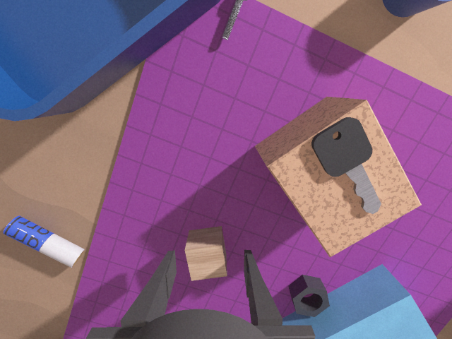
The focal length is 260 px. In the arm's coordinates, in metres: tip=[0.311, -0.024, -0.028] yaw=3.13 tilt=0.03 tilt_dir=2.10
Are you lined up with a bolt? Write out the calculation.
Bolt: at (232, 19)
Where the gripper would land: (210, 260)
Error right in the picture ≈ 0.015 m
Error up in the picture ≈ 0.144 m
Picture right, in the arm's axes = (cos(yaw), sin(yaw)) = (cos(3.13), sin(3.13)) = (-1.000, 0.012)
Picture up, in the arm's axes = (-sin(yaw), cos(yaw)) = (-0.012, -1.000)
Move = error right × picture right + error up × picture up = 0.015 × (-1.000, 0.012) + 0.144 × (-0.012, -1.000) = (-0.017, -0.144) m
New position = tip + move = (0.311, -0.024) + (-0.017, -0.144) = (0.294, -0.168) m
Length of the move = √((-0.017)² + (-0.144)²) = 0.145 m
Lined up (within 0.02 m)? 0.145 ≥ 0.02, so no
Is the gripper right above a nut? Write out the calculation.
Nut: at (311, 301)
Where the gripper would land: (210, 260)
Error right in the picture ≈ 0.079 m
Error up in the picture ≈ -0.053 m
Picture right, in the arm's axes = (cos(yaw), sin(yaw)) = (cos(3.13), sin(3.13)) = (-1.000, 0.012)
Picture up, in the arm's axes = (-sin(yaw), cos(yaw)) = (-0.012, -1.000)
Move = error right × picture right + error up × picture up = 0.079 × (-1.000, 0.012) + (-0.053) × (-0.012, -1.000) = (-0.078, 0.054) m
New position = tip + move = (0.311, -0.024) + (-0.078, 0.054) = (0.233, 0.030) m
Length of the move = √((-0.078)² + 0.054²) = 0.095 m
Lined up (within 0.02 m)? 0.095 ≥ 0.02, so no
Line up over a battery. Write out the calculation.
Battery: at (43, 241)
Where the gripper would land: (210, 260)
Error right in the picture ≈ -0.115 m
Error up in the picture ≈ 0.008 m
Picture right, in the arm's axes = (cos(yaw), sin(yaw)) = (cos(3.13), sin(3.13)) = (-1.000, 0.012)
Picture up, in the arm's axes = (-sin(yaw), cos(yaw)) = (-0.012, -1.000)
Move = error right × picture right + error up × picture up = -0.115 × (-1.000, 0.012) + 0.008 × (-0.012, -1.000) = (0.115, -0.009) m
New position = tip + move = (0.311, -0.024) + (0.115, -0.009) = (0.426, -0.033) m
Length of the move = √(0.115² + (-0.009)²) = 0.115 m
Lined up already (within 0.02 m)? 0.115 ≥ 0.02, so no
